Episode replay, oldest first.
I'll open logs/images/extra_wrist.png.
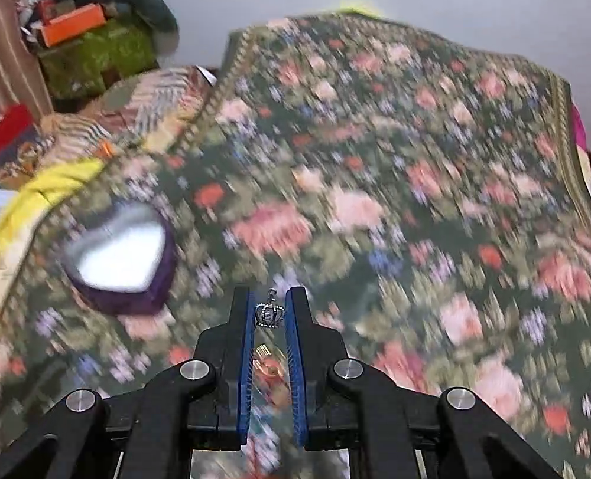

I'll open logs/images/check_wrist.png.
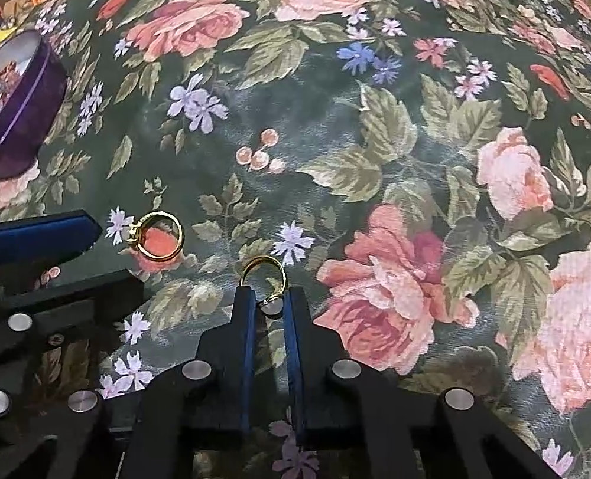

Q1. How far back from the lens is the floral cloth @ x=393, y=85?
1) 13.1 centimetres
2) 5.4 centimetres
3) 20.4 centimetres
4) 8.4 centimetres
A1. 1) 13.1 centimetres

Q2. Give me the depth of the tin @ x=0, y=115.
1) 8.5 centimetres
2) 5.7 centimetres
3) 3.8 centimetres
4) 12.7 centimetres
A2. 4) 12.7 centimetres

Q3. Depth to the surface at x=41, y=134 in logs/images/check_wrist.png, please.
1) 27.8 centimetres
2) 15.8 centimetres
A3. 2) 15.8 centimetres

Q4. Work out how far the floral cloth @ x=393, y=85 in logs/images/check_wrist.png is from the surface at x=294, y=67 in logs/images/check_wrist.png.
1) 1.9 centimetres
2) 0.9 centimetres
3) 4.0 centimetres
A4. 3) 4.0 centimetres

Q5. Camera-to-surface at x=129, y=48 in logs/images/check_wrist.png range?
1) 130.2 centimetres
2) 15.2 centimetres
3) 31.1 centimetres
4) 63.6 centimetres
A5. 2) 15.2 centimetres

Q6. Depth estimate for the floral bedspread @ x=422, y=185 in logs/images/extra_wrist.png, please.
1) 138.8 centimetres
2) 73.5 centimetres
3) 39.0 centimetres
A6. 3) 39.0 centimetres

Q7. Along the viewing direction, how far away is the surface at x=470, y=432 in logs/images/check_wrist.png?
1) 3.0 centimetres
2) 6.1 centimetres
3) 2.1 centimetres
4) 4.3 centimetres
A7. 2) 6.1 centimetres

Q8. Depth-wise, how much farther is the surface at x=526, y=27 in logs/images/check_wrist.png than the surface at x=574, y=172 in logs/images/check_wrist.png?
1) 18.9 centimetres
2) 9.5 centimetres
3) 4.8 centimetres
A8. 1) 18.9 centimetres

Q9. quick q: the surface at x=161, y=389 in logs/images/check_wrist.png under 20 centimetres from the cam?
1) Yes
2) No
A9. 1) Yes

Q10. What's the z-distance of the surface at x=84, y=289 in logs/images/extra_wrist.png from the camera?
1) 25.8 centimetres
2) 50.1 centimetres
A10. 1) 25.8 centimetres

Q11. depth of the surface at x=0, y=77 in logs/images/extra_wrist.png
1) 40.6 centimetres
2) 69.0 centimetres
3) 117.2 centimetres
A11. 3) 117.2 centimetres

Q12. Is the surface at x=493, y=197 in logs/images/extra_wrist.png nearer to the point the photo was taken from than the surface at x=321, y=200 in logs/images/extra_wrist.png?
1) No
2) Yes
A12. 1) No

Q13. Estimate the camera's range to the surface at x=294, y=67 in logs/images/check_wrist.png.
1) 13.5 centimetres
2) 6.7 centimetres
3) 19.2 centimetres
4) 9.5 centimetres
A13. 1) 13.5 centimetres

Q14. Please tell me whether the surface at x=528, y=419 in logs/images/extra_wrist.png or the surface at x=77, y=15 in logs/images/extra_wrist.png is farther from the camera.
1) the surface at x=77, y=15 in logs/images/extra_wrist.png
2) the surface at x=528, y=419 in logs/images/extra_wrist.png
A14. 1) the surface at x=77, y=15 in logs/images/extra_wrist.png

